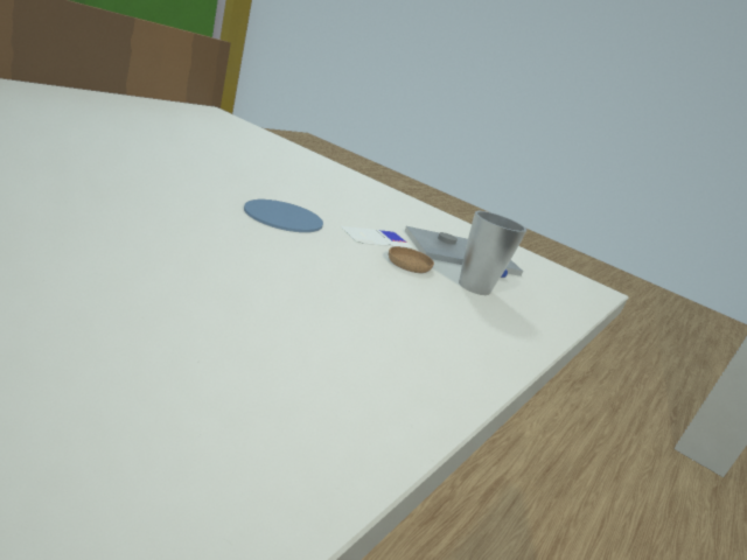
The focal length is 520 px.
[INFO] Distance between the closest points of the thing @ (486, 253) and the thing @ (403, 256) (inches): 1.3
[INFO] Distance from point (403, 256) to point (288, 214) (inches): 6.1
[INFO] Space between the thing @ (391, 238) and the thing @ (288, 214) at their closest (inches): 1.0
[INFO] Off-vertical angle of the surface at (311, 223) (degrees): 89
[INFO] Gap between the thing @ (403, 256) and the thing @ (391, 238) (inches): 1.0
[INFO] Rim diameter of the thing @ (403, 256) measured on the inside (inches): 2.1
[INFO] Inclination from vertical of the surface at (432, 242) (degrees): 89
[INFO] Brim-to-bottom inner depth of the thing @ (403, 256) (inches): 0.3
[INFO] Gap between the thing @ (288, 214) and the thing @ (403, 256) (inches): 3.6
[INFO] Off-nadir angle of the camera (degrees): 68
